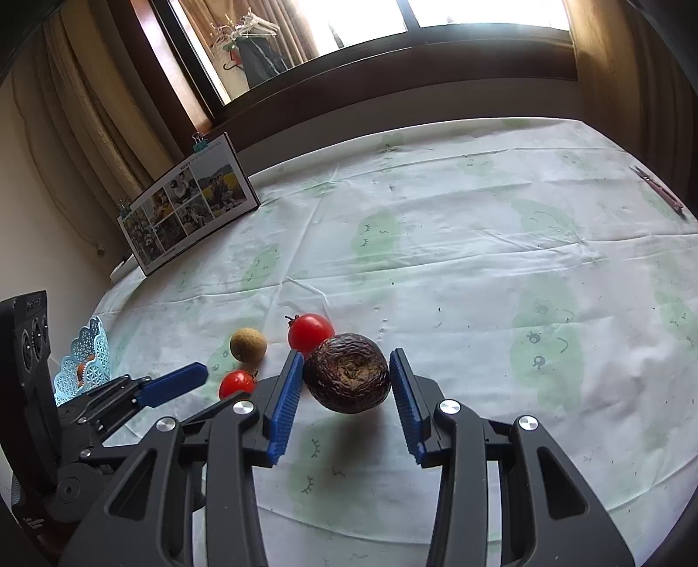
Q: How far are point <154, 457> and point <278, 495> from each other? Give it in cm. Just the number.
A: 9.3
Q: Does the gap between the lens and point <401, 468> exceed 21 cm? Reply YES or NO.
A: NO
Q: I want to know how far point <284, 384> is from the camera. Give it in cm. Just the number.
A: 9.2
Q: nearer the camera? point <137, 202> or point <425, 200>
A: point <425, 200>
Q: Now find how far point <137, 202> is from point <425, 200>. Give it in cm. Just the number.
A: 50.3
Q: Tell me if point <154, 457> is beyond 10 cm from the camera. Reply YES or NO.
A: NO
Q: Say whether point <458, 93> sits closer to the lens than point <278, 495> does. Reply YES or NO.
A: NO
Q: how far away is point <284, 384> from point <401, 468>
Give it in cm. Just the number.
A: 7.2
